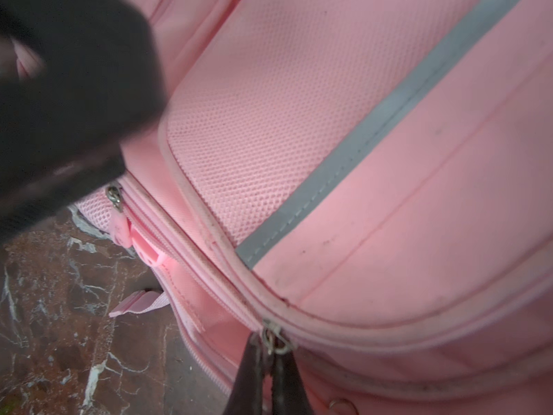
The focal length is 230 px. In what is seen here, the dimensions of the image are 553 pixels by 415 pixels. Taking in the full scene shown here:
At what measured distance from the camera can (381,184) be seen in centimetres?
7.9

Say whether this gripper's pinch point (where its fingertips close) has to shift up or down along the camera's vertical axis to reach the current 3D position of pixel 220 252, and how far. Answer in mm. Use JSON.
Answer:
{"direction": "up", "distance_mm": 34}

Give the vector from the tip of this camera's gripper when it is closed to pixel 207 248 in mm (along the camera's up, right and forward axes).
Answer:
(35, -26, 3)

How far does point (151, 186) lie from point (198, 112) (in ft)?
0.13

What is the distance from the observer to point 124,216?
11.7 centimetres

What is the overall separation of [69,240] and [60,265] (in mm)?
25

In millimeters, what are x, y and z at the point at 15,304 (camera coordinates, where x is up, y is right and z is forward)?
(-95, -275, 231)

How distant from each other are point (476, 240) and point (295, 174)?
0.06m

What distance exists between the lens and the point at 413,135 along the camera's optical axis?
7.9 cm

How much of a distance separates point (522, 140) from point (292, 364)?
9.3 cm

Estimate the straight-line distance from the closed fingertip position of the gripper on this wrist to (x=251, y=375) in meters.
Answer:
0.03

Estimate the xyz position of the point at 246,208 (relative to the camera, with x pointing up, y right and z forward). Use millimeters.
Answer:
(-1, -12, 91)

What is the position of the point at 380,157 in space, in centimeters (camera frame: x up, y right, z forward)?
(1.6, 3.5, 8.0)

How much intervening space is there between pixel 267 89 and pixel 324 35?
3.0cm

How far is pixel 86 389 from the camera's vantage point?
0.20 meters

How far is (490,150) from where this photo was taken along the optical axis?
7.3 cm

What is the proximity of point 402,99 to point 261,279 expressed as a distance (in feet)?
0.25

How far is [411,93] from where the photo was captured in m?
0.08

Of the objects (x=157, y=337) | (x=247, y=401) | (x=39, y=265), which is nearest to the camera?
(x=247, y=401)

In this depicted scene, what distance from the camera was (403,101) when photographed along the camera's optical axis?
0.268ft

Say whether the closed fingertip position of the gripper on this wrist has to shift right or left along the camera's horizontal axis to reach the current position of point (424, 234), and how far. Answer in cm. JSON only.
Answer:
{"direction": "right", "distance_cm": 4.9}

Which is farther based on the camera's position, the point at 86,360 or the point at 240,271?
the point at 86,360

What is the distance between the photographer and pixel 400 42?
0.09 m

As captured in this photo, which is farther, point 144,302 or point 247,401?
point 144,302

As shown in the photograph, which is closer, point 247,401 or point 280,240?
point 247,401

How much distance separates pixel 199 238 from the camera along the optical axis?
99mm

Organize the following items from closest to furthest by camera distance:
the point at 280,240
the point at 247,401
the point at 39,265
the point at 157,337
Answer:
the point at 247,401 < the point at 280,240 < the point at 157,337 < the point at 39,265
